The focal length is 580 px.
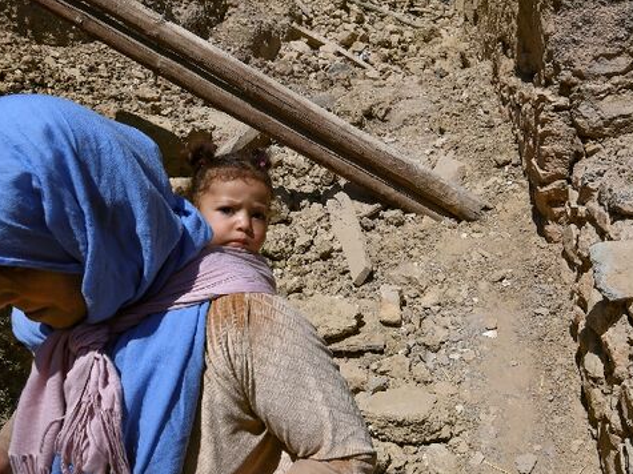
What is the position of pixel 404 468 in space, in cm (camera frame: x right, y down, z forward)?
(42, 109, 266)

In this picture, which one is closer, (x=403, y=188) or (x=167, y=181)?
(x=167, y=181)

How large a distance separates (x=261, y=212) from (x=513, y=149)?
2.76 m

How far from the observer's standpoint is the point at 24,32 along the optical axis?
5.79m

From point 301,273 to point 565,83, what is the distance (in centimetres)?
202

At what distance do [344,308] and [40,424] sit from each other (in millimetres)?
2305

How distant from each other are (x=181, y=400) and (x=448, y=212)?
3.14 meters

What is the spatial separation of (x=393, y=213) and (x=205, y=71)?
5.60 ft

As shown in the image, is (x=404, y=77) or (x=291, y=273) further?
(x=404, y=77)

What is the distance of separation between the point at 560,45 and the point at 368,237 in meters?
1.79

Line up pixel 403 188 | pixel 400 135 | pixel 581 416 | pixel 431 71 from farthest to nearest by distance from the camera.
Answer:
pixel 431 71 > pixel 400 135 > pixel 403 188 > pixel 581 416

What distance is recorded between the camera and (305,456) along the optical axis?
1184 mm

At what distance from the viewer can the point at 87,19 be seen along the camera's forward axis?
441 centimetres

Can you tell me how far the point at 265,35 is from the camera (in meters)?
6.63

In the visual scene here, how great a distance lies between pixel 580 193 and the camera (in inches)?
116

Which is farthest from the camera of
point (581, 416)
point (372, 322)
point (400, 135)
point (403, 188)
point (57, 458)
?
point (400, 135)

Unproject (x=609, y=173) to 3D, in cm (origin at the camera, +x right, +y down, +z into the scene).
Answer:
(144, -31, 275)

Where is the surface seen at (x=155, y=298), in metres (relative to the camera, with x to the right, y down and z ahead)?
(-0.33, 0.13, 1.22)

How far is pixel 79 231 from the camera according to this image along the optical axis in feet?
3.34

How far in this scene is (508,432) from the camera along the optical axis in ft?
8.74

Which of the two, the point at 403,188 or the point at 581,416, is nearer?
the point at 581,416

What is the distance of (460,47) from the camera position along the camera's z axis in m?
6.17

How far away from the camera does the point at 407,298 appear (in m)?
3.54
